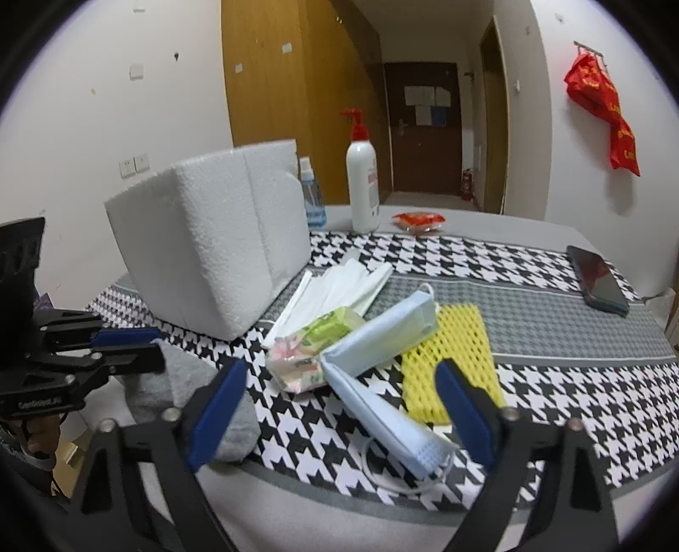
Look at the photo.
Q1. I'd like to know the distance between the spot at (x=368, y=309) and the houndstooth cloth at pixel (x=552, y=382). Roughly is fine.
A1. 18 centimeters

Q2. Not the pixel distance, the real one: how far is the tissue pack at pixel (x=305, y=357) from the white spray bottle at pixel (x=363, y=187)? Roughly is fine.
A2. 29 centimeters

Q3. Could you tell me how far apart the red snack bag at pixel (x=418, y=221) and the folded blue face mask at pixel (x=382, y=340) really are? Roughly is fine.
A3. 28 centimeters

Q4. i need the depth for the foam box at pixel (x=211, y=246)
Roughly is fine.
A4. 18 centimeters

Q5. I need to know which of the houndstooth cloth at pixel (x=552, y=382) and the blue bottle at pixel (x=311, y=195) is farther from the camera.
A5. The blue bottle

